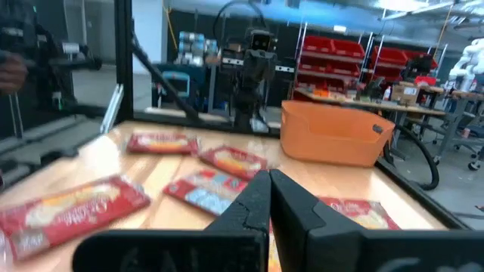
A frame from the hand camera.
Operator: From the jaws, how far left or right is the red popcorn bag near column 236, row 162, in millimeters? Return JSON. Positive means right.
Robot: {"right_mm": -26}
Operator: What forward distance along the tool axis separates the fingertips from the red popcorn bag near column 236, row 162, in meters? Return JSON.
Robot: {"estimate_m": 0.383}
